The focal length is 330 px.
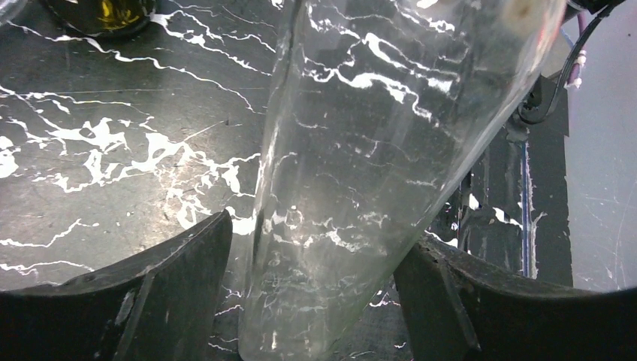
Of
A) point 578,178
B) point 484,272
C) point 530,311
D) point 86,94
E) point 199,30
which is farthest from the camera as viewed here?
point 578,178

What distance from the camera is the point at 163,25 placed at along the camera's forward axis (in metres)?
0.236

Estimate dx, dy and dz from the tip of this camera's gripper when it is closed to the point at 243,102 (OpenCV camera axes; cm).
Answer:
(-4.9, -7.8, 9.1)

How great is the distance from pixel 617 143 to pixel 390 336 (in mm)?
377

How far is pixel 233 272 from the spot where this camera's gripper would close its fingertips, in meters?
0.085

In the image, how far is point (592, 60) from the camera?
410mm

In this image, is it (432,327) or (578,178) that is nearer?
(432,327)

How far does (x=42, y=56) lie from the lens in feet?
0.671

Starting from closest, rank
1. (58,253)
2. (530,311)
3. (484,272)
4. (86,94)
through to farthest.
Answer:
(530,311)
(484,272)
(58,253)
(86,94)

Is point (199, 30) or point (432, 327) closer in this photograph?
point (432, 327)

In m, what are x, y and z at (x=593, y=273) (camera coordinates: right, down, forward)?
(0.274, 0.087, 0.312)

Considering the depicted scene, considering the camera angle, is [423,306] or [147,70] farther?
[147,70]

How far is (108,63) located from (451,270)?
0.242m

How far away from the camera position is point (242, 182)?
0.739 ft

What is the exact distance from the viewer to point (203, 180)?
0.712 feet

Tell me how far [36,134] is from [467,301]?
0.240 m

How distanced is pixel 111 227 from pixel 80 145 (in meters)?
0.055

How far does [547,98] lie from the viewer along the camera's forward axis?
34.9cm

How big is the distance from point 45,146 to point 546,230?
1.327ft

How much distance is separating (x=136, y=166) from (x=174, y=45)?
9.5cm

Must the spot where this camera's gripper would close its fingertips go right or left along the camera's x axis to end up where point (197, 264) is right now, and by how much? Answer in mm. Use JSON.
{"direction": "left", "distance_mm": 36}

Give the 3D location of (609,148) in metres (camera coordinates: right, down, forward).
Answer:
(0.346, -0.041, 0.373)

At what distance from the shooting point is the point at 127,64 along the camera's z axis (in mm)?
221

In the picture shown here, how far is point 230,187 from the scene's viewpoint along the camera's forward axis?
0.221m

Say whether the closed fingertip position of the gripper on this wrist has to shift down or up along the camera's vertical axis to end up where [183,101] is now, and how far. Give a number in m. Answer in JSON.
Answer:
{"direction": "up", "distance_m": 0.075}

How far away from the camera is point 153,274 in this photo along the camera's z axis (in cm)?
8.1

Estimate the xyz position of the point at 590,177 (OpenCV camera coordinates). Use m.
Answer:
(0.302, -0.006, 0.348)
